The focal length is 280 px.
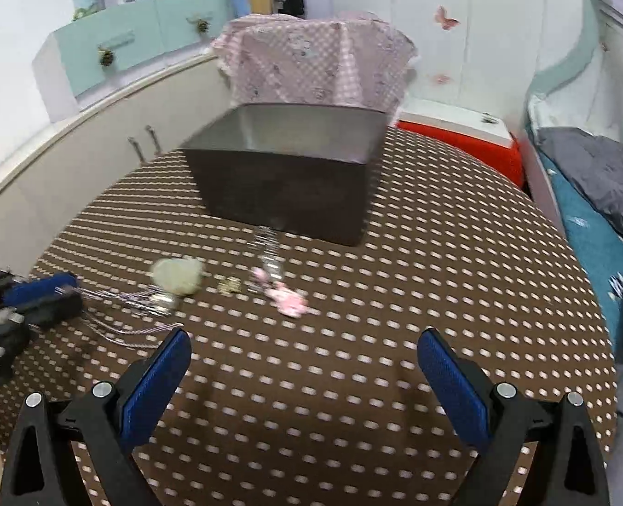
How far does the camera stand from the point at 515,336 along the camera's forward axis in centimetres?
13.9

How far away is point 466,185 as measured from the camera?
0.238 m

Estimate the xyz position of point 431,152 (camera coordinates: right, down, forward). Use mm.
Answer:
(131, -109, 277)

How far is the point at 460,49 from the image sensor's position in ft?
3.300

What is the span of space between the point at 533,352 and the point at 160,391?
0.648ft

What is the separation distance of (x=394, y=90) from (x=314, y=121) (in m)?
1.146

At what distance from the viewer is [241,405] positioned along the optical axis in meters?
0.130

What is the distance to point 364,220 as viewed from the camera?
0.187m

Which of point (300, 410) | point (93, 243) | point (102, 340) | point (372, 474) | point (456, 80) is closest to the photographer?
point (372, 474)

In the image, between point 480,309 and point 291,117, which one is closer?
point 480,309

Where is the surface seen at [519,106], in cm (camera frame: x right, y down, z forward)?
(110.2, -76.8, 104.5)

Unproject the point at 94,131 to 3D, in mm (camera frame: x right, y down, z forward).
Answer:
(-562, -316, 526)

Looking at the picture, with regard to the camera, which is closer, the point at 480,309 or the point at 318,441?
the point at 318,441

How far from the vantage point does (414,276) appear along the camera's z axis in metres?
0.177

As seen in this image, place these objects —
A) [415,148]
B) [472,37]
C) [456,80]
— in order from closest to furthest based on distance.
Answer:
[415,148] < [472,37] < [456,80]

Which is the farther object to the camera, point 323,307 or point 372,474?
point 323,307

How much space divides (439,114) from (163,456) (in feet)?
4.803

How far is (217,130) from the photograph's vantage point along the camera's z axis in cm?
20.2

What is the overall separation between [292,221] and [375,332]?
97 mm

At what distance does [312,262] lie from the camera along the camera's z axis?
0.192 metres

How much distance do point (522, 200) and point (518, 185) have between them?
1174 millimetres

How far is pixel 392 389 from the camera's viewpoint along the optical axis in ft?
0.429

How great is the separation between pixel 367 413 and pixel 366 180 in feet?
0.421
